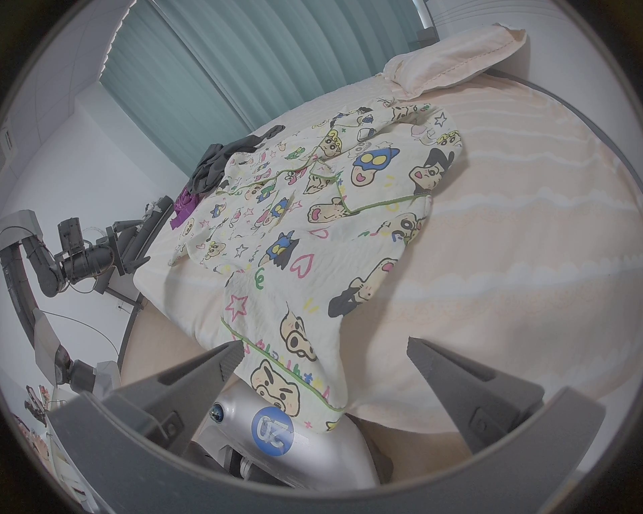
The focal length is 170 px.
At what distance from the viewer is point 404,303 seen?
0.112 m

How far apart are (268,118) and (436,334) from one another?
1.985 m

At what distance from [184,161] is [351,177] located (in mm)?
3009

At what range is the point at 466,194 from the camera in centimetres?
12.5

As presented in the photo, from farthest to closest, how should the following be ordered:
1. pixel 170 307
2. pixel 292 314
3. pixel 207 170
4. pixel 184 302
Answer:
pixel 207 170, pixel 170 307, pixel 184 302, pixel 292 314

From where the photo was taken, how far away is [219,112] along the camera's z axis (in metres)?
1.313

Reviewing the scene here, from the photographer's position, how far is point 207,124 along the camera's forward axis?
1.445m

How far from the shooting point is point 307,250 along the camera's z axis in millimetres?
147

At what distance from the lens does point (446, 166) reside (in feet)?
0.418

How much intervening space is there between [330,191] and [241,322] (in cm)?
16.5

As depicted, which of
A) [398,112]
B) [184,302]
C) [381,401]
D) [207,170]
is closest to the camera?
[381,401]

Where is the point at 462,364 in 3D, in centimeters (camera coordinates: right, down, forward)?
(5.6, 4.3, 5.0)

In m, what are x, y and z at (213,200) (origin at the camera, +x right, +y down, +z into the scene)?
(-0.275, -0.146, 0.388)

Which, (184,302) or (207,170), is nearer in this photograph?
(184,302)

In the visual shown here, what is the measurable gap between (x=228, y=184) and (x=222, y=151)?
28.6 cm

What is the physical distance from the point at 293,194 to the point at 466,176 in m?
0.221

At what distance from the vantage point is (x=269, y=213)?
25.0 centimetres

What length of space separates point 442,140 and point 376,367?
241 millimetres

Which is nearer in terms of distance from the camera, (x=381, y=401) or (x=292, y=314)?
(x=381, y=401)

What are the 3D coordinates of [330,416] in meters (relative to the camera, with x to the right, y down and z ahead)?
(0.006, 0.101, 0.085)

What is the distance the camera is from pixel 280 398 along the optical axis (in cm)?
11.2

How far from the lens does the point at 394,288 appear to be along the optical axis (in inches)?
4.74

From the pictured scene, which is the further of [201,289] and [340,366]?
[201,289]
